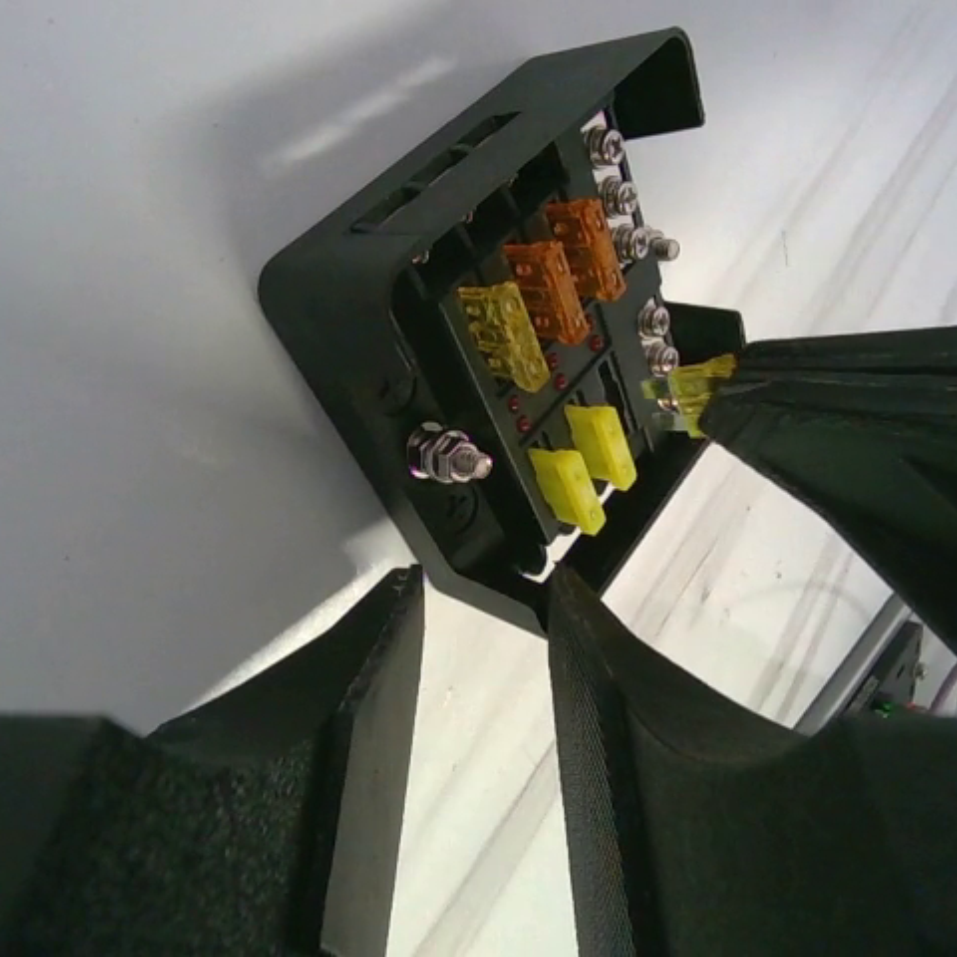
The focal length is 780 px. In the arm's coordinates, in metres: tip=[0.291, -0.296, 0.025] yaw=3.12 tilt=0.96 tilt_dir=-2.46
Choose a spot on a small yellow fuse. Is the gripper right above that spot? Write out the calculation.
Small yellow fuse: at (499, 327)
Where the gripper would land: (451, 575)
Gap right in the image ≈ -0.002 m
Gap up in the image ≈ 0.048 m
Image right, in the arm's axes = (cos(yaw), sin(yaw)) = (cos(3.12), sin(3.12)) = (-1.000, 0.022)
Image up, in the arm's axes = (-sin(yaw), cos(yaw)) = (-0.022, -1.000)
Move = gap right · image right + gap up · image up = -0.002 · (-1.000, 0.022) + 0.048 · (-0.022, -1.000) = (0.001, -0.048) m
Goal = tip + move = (0.291, -0.296) + (0.001, -0.048) = (0.292, -0.344) m
Length of the move = √(0.001² + (-0.048)²) = 0.048 m
Lined up (within 0.02 m)? 0.048 ≥ 0.02, so no
